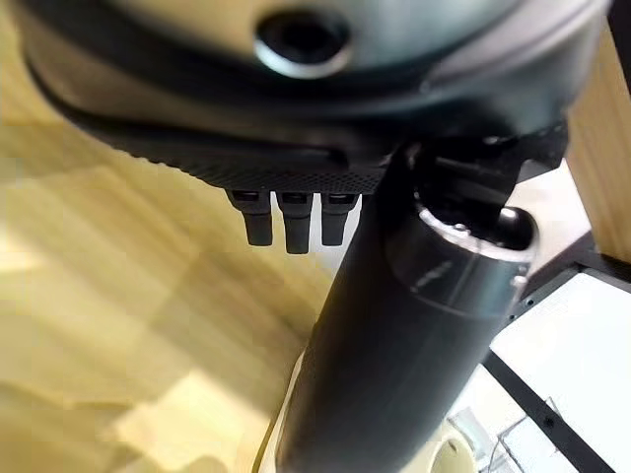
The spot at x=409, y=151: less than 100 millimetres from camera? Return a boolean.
True
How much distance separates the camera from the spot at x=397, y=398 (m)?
Its depth is about 0.066 metres.
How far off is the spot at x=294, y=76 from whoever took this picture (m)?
About 0.044 metres.
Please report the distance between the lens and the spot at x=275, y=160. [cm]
Depth: 6.0 centimetres.
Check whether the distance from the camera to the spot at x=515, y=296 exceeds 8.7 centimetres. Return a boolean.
False
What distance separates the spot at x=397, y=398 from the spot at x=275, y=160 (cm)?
5.8 centimetres or so.
